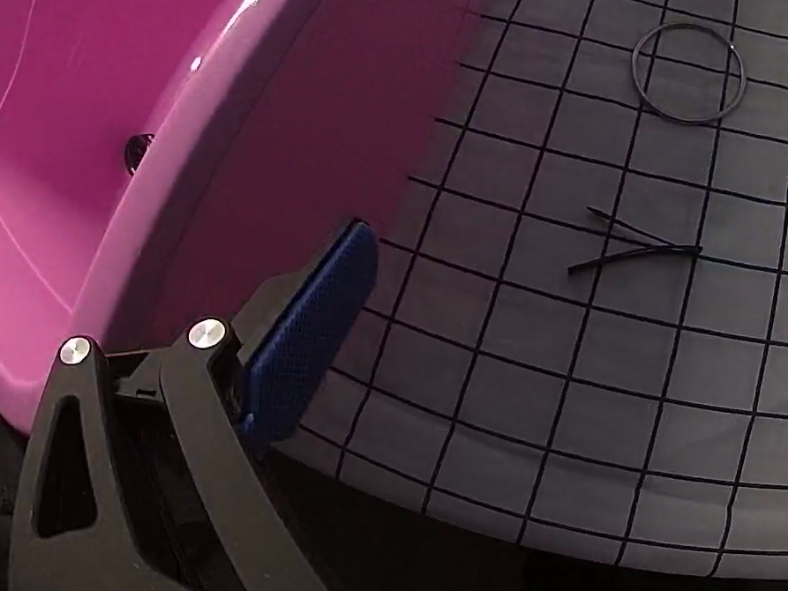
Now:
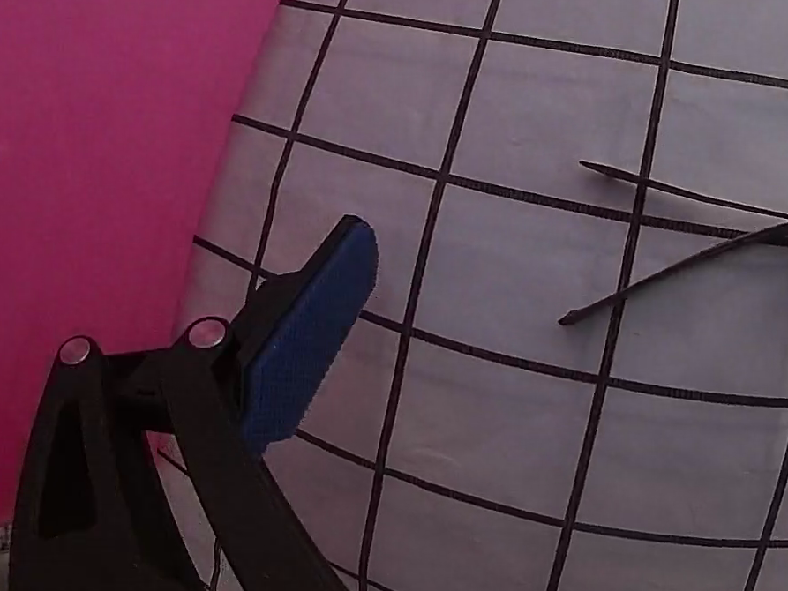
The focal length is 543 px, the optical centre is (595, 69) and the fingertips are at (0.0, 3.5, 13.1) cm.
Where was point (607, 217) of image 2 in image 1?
[594, 234]
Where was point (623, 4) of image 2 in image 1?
[608, 139]
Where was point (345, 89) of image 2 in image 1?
[472, 168]
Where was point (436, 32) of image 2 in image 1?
[518, 145]
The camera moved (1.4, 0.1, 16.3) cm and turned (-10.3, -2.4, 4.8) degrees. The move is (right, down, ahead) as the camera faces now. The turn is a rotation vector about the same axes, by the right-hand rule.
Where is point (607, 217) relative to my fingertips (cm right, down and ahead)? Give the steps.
Match in image 1: (594, 234)
Lens distortion: too large to triangulate
Estimated depth ≈ 12.2 cm
Right of the camera = (x − centre x) × depth / focal length = (607 − 595) × 12.2 / 543 = 0.3 cm
Down from the camera = (y − centre y) × depth / focal length = (217 − 69) × 12.2 / 543 = 3.3 cm
From the fingertips = (right, down, depth) − fingertips = (0.3, 3.3, 12.2) − (0.0, 3.5, 13.1) = (0.3, -0.2, -0.9) cm
Is that point where the fingertips would close? yes
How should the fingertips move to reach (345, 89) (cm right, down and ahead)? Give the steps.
Match in image 1: (472, 168)
Lens distortion: noticeable, but triangulation still works here
Corrected for the turn = (472, 168) rotated by (10.3, 2.4, -4.8) degrees = (502, 78)
Shift in x = 502 − 345 = 157 px
Pixels from centre = 502 − 595 = -93 px
Depth = (focal length × move right − pixels from centre × move ahead) / shift = (543 × 1.4 − (-93) × 16.3) / 157 = (760.2 − (-1515.9)) / 157 = 2276.1 / 157 = 14.5 cm
Right of the camera ≈ -7.2 cm
Down from the camera ≈ 0.6 cm
From the fingertips = (right, down, depth) − fingertips = (-7.2, 0.6, 14.5) − (0.0, 3.5, 13.1) = (-7.2, -2.9, 1.4) cm
Is that point where the fingertips would close? no
